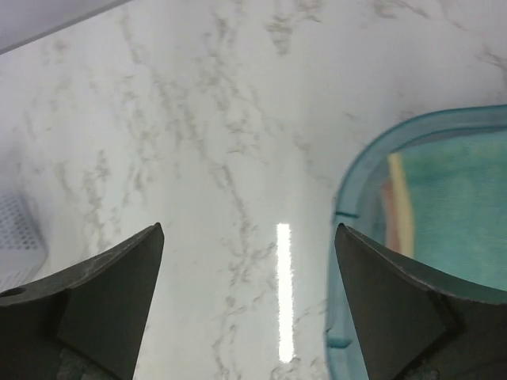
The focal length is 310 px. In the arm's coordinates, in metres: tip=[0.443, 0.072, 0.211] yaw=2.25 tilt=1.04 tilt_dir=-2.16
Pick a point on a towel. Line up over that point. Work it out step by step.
Towel: pixel (444, 193)
Where the gripper would land: (333, 226)
Gap right in the picture ~ 0.092 m
Gap up in the picture ~ 0.022 m
Picture right, in the arm's axes = (cos(yaw), sin(yaw)) = (cos(2.25), sin(2.25)) = (-0.628, 0.778)
Picture up, in the arm's axes = (-sin(yaw), cos(yaw)) = (-0.778, -0.628)
Move = gap right * picture right + gap up * picture up = 0.092 * (-0.628, 0.778) + 0.022 * (-0.778, -0.628) = (-0.075, 0.058) m
Target = tip + move = (0.443, 0.072) + (-0.075, 0.058) = (0.368, 0.130) m
Distance to move = sqrt((-0.075)**2 + 0.058**2) = 0.095 m
Lined up already (within 0.02 m)? 0.095 >= 0.02, so no
